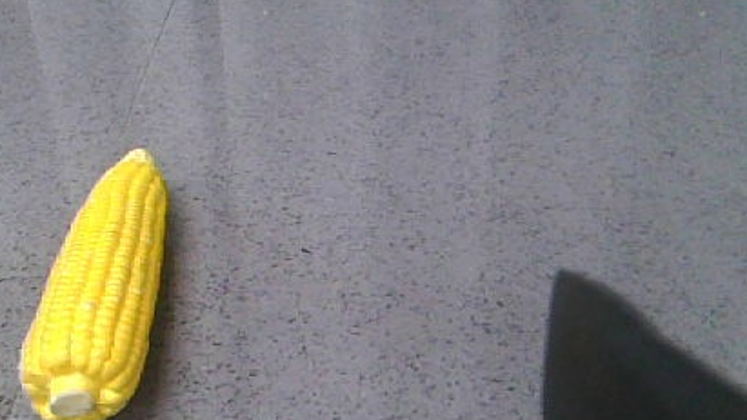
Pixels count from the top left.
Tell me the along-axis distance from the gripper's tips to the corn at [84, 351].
8 inches
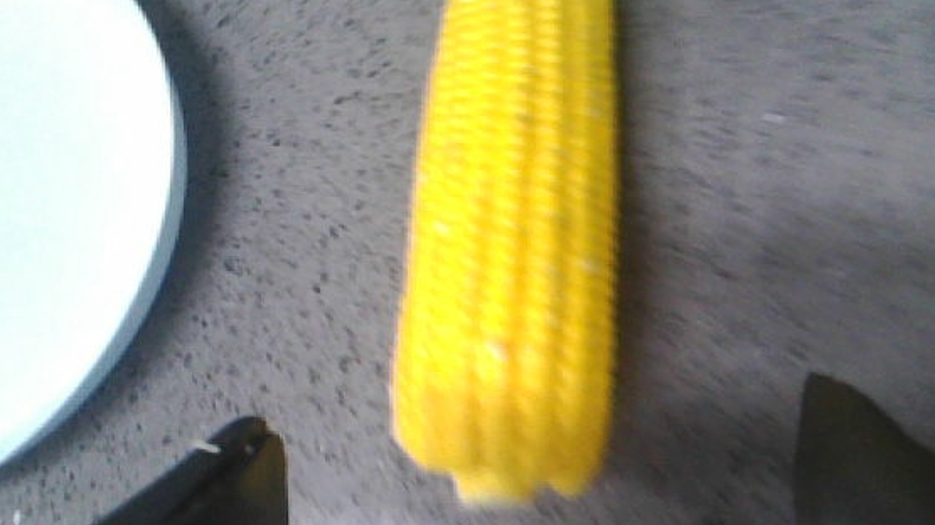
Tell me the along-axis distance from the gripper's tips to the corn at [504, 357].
2 inches
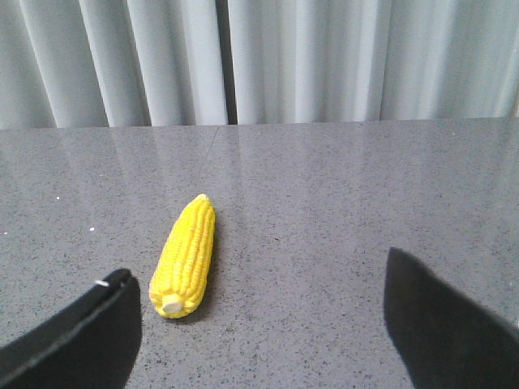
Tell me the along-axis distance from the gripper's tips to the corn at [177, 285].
8 inches
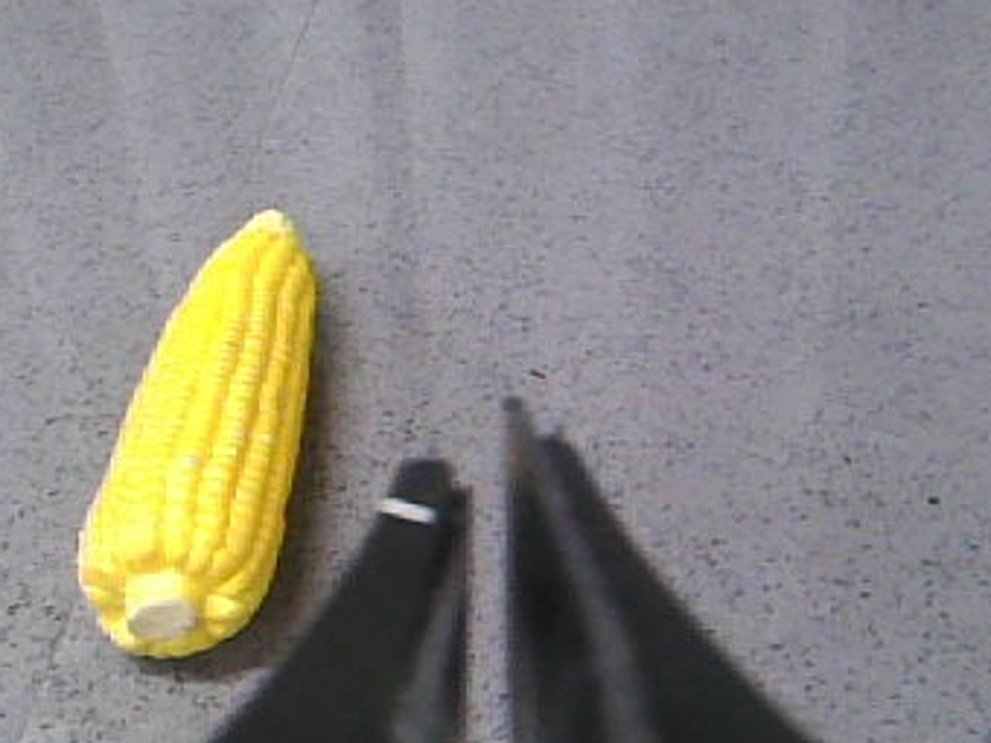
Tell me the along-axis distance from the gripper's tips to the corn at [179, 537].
8 inches
